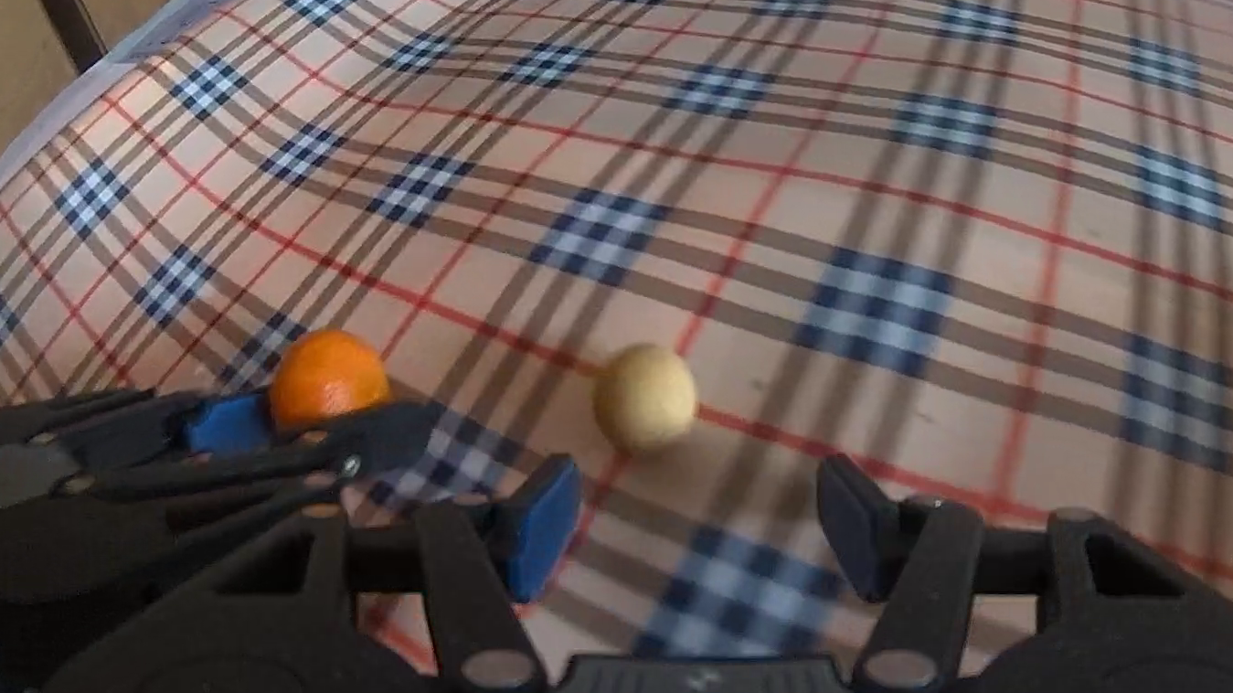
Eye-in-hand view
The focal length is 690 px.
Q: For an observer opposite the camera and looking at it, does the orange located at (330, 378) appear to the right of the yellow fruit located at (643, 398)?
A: yes
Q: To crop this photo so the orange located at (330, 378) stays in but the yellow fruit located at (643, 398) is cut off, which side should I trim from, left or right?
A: right
